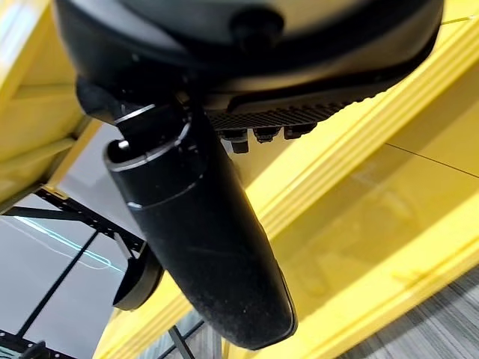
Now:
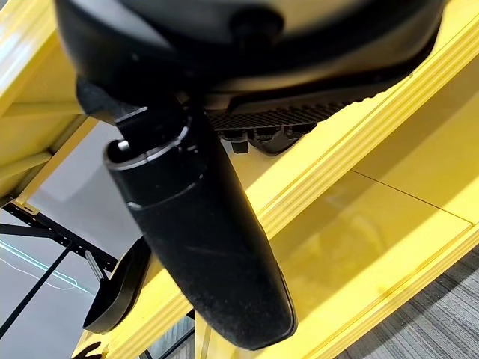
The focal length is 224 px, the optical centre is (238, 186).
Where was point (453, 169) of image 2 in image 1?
out of view
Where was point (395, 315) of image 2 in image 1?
[431, 298]
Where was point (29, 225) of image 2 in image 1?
[60, 209]
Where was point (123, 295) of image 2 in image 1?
[148, 274]
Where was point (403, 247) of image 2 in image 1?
[443, 226]
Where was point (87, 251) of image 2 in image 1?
[115, 233]
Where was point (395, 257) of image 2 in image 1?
[434, 237]
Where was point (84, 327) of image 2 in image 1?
[114, 304]
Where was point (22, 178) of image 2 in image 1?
[50, 164]
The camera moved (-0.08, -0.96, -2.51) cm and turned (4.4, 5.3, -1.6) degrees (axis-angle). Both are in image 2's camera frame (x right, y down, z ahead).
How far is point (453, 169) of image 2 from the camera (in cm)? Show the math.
Match in image 1: out of view, so can't triangulate
Depth by eye: about 56.5 cm
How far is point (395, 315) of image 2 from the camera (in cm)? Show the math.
Match in image 1: (431, 298)
Lens distortion: small
With the camera's turn undone = (431, 298) rotated by (-4.4, -5.3, 1.6) degrees = (401, 316)
Parallax in x = 401 - 395 = 6 px, too small to triangulate
Depth by eye: about 60.2 cm
